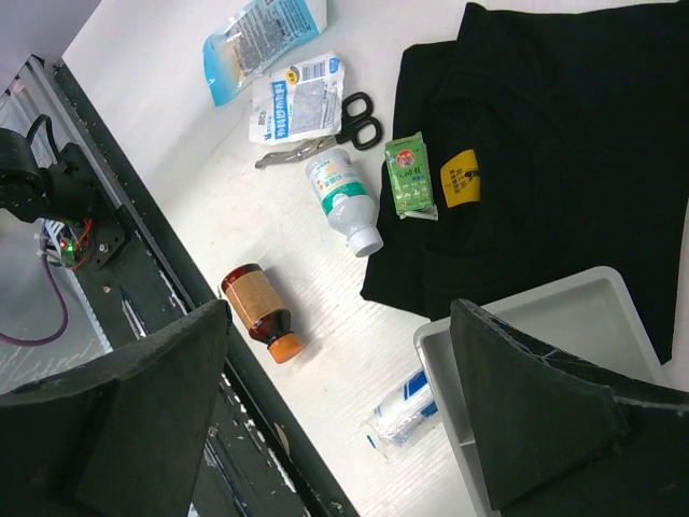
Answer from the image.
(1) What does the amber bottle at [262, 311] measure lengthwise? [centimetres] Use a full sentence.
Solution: At full length, the amber bottle at [262, 311] measures close to 10.2 centimetres.
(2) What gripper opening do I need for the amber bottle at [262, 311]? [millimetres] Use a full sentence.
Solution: The physical width of the amber bottle at [262, 311] comes out to 41 millimetres.
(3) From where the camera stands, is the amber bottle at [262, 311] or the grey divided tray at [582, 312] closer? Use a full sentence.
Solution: Measured from the camera, the closer of the amber bottle at [262, 311] and the grey divided tray at [582, 312] is the grey divided tray.
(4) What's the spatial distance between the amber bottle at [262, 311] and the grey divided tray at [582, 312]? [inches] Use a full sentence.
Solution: As the crow flies, the amber bottle at [262, 311] to the grey divided tray at [582, 312] is 10.5 inches.
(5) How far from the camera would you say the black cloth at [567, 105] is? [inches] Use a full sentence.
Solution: From the lens, the black cloth at [567, 105] is about 12.8 inches away.
